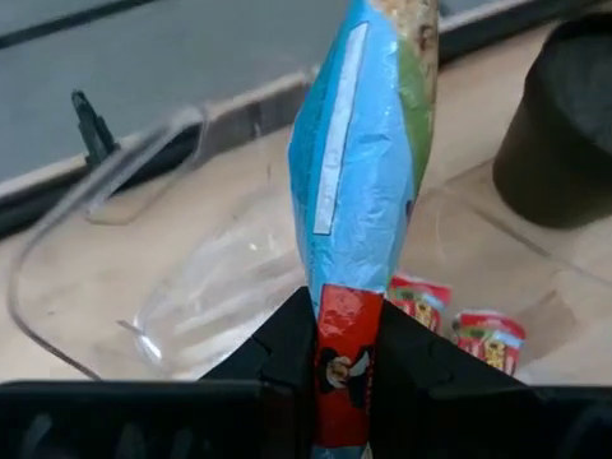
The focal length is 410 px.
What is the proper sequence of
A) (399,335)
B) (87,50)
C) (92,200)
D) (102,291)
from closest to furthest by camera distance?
1. (399,335)
2. (102,291)
3. (92,200)
4. (87,50)

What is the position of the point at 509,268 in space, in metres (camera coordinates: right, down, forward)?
(0.139, 0.027, 0.284)

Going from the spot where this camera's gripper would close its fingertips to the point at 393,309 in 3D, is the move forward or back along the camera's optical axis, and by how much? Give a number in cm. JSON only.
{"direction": "back", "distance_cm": 2.2}

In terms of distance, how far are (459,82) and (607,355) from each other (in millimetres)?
232

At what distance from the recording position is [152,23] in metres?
0.364

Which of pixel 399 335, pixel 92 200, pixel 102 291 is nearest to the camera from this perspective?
pixel 399 335

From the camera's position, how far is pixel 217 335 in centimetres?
25.4

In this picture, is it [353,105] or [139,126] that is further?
[139,126]

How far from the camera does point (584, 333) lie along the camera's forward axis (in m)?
0.268

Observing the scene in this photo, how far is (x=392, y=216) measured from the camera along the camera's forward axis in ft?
0.251

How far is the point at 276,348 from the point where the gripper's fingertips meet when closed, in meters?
0.042

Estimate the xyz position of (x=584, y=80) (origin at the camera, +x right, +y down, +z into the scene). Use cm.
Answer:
(16.3, -8.7, 24.3)

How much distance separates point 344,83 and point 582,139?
195 mm

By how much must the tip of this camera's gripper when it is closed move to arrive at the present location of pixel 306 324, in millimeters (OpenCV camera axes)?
(-8, -2, -30)

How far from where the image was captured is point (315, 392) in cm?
7.6

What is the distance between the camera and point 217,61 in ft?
1.135

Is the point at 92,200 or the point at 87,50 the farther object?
the point at 87,50

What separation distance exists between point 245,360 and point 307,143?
45mm

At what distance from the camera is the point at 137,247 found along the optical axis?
276 mm

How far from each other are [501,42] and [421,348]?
389 millimetres

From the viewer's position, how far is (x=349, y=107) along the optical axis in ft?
0.255

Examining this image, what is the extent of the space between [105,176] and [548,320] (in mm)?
320

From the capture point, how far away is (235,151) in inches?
12.26

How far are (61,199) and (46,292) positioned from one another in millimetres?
67

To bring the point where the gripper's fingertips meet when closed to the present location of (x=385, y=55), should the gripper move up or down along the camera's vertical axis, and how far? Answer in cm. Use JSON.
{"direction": "up", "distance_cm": 5.3}

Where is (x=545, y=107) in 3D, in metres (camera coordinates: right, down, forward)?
(0.133, -0.068, 0.231)
